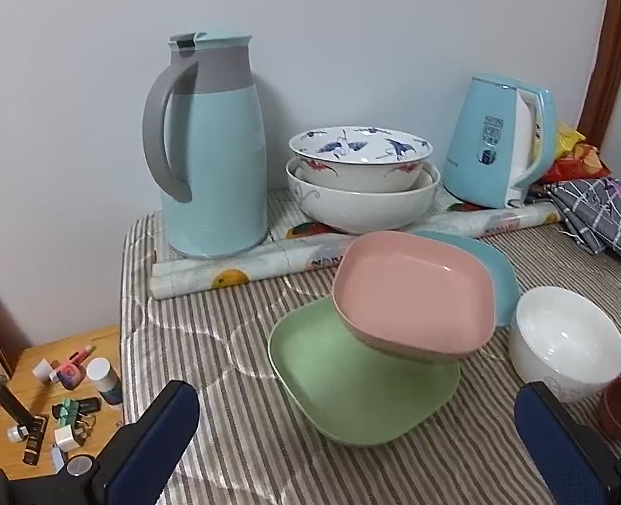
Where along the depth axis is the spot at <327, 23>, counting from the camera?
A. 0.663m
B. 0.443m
B
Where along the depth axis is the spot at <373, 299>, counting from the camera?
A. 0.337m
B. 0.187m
A
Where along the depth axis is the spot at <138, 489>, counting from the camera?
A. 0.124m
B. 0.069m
B
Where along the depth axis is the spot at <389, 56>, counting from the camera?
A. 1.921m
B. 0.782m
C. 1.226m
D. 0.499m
D
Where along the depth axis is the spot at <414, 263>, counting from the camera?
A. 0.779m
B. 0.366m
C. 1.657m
B
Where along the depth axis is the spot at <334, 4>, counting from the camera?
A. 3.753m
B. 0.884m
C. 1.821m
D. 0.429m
D
